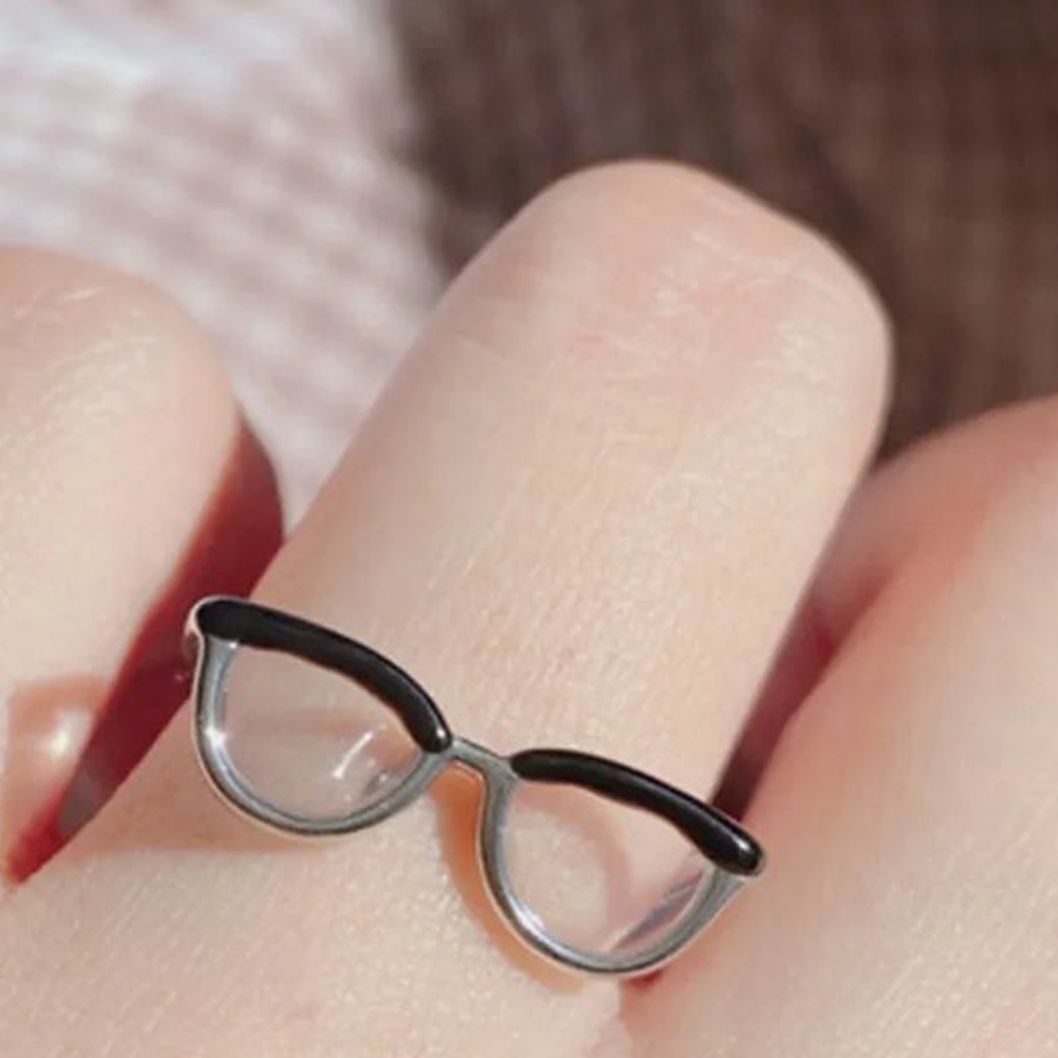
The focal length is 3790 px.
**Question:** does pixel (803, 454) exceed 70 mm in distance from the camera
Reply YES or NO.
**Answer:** YES.

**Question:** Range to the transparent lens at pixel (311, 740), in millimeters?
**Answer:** 140

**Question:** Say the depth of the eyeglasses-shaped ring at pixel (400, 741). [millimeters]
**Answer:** 139

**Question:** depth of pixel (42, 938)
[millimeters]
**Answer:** 137

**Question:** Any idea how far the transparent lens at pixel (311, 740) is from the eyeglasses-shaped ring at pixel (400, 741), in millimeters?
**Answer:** 3

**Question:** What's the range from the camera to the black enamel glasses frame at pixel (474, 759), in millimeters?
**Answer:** 138

